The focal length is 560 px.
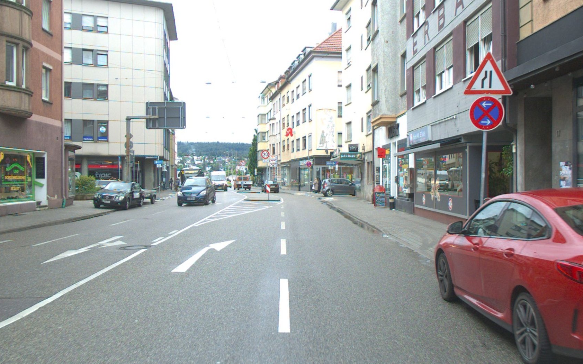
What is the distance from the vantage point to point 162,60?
181 ft

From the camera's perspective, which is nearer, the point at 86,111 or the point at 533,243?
the point at 533,243

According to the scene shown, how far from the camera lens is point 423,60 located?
2099cm

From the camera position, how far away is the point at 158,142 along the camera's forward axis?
54915 millimetres

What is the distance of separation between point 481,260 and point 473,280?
0.42m

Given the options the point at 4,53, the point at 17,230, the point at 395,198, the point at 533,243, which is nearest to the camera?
the point at 533,243

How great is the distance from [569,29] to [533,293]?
7.43 metres

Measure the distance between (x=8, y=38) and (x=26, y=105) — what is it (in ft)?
8.63

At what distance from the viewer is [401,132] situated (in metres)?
26.5

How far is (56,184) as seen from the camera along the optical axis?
27899 millimetres

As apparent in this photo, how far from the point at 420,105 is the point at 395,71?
6.45 meters

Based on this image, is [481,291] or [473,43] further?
[473,43]

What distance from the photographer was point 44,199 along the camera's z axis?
26822 millimetres

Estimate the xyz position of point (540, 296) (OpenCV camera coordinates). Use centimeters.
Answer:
(207, 90, 467)

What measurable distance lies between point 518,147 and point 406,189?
1111cm

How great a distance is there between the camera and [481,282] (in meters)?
6.14

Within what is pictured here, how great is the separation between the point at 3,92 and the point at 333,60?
4229 cm

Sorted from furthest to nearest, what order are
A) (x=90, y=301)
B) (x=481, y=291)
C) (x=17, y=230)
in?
(x=17, y=230) > (x=90, y=301) > (x=481, y=291)

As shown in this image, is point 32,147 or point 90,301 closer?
point 90,301

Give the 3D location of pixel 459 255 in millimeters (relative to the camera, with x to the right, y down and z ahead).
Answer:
(2062, 859, 6892)

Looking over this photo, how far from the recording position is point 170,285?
26.3 feet

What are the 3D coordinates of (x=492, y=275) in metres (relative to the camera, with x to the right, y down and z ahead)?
(2.03, 0.90, 5.66)

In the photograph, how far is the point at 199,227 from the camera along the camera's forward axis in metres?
17.4
